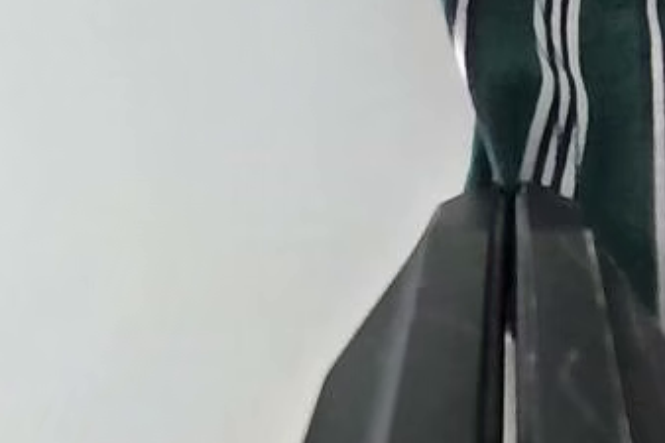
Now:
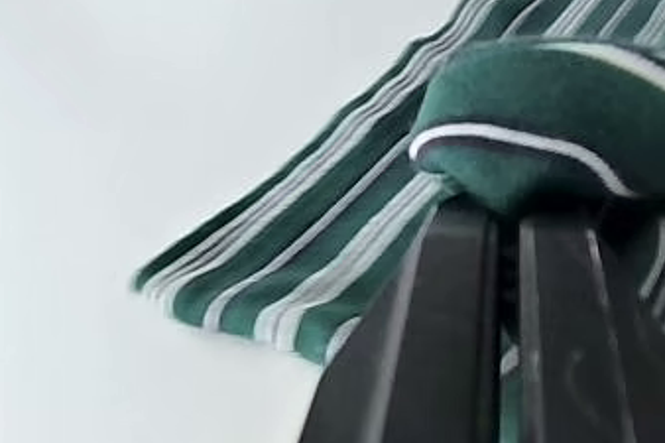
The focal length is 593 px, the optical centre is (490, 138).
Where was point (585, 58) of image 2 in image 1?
moved
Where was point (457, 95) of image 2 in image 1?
moved
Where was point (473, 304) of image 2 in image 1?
on the gripper
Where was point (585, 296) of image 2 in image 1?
on the gripper
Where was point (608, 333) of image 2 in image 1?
on the gripper
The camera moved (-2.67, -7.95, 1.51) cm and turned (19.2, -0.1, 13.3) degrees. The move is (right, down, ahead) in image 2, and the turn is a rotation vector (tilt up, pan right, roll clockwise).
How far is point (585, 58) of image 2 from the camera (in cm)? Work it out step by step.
In image 1: it moved, so can't triangulate
Estimated depth ≈ 9.2 cm
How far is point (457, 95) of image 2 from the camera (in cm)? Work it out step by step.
In image 1: it moved, so can't triangulate
Estimated depth ≈ 9.2 cm
